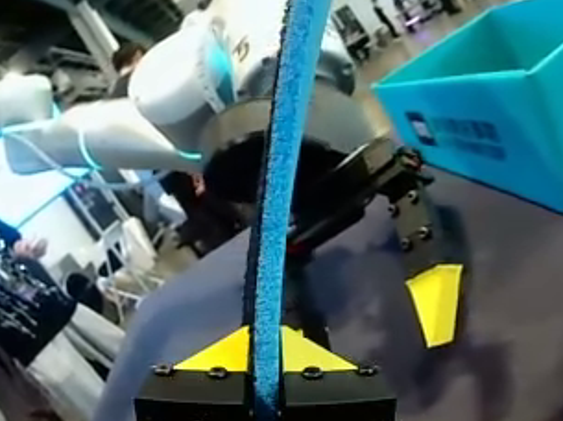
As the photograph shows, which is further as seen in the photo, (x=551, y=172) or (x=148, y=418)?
(x=551, y=172)

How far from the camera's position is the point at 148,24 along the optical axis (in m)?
6.937

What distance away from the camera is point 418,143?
557mm

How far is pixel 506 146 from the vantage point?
333mm

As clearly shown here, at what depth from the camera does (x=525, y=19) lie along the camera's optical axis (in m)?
0.496

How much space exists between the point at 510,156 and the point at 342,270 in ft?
0.795

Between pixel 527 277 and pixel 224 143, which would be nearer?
pixel 224 143

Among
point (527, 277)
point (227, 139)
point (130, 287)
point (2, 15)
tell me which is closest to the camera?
point (227, 139)

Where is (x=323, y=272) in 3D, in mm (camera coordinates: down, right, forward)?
(81, 55, 502)

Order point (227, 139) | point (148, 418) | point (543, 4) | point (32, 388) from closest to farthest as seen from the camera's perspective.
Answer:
point (148, 418)
point (227, 139)
point (543, 4)
point (32, 388)

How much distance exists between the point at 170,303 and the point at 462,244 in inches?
22.53

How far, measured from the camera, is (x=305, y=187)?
0.248 m

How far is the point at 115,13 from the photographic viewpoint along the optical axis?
241.76 inches

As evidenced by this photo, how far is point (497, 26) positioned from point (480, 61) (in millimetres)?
80

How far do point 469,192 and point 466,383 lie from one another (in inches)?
10.35

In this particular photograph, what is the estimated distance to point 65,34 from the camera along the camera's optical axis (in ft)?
17.872

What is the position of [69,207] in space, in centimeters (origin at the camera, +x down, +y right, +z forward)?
(-0.3, -214.4, 352.5)

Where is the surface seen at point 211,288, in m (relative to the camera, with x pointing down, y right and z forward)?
(0.143, -0.126, 0.689)

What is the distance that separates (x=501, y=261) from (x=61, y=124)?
1.907ft

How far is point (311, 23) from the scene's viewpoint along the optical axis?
67mm

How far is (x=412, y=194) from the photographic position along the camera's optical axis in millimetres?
209

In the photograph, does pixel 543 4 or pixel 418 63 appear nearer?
pixel 543 4

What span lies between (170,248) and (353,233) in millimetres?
3773
